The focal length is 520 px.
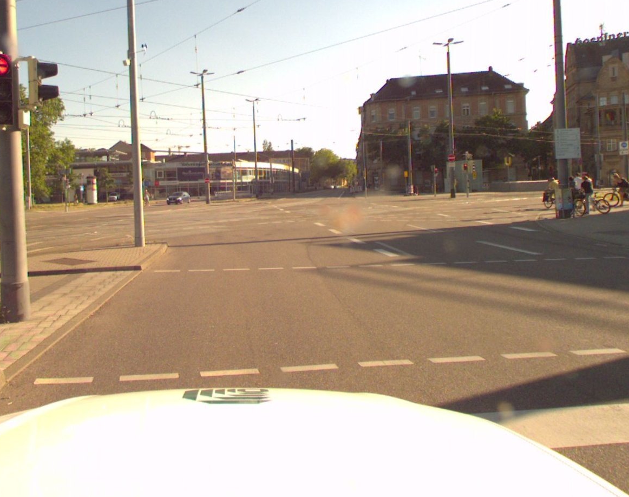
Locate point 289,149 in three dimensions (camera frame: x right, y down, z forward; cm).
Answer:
(-303, -1119, 5965)

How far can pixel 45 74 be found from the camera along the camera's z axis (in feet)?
18.6

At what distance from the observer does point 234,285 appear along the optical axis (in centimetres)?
873

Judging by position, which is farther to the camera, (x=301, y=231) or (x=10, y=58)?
(x=301, y=231)

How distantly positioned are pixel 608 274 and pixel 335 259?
195 inches

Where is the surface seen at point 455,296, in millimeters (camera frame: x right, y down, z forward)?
(1930, 641, 8134)

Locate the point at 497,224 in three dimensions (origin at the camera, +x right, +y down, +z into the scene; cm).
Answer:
(681, -100, 2190)

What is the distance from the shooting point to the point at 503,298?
7959 mm

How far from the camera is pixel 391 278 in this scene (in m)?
9.65

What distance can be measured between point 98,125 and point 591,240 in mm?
23097

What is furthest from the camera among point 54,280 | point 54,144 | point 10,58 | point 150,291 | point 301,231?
point 54,144

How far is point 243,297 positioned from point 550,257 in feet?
25.6

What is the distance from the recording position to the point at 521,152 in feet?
270

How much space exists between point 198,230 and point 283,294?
1237 centimetres

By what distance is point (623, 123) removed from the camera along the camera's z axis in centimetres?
8678

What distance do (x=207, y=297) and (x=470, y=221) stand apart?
58.8 ft

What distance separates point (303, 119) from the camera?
31.0m

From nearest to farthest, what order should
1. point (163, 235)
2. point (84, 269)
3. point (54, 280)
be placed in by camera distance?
point (54, 280) < point (84, 269) < point (163, 235)

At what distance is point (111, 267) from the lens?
9.85 m

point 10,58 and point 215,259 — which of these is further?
point 215,259

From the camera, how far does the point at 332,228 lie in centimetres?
2040

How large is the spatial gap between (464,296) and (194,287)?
4.02 m
